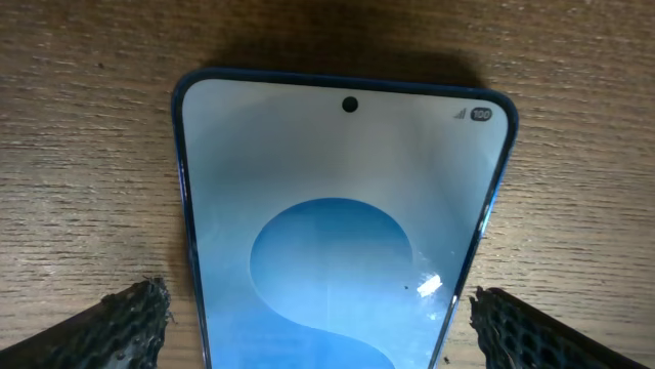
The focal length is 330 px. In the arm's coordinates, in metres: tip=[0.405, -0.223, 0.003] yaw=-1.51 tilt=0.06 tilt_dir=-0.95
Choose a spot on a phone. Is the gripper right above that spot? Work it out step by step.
Phone: at (342, 168)
Spot straight below the gripper: (324, 302)
Offset right in the image ≈ 0.005 m
Offset up in the image ≈ 0.042 m
Image right, in the arm's axes = (cos(yaw), sin(yaw)) = (cos(-1.51), sin(-1.51)) = (0.061, -0.998)
Image up, in the arm's axes = (-sin(yaw), cos(yaw)) = (0.998, 0.061)
Move = offset right × image right + offset up × image up = 0.005 × (0.061, -0.998) + 0.042 × (0.998, 0.061) = (0.042, -0.002) m
New position = tip + move = (0.405, -0.223) + (0.042, -0.002) = (0.447, -0.225) m
Length of the move = √(0.042² + (-0.002)²) = 0.042 m
Lined up (within 0.02 m)? 0.042 ≥ 0.02, so no
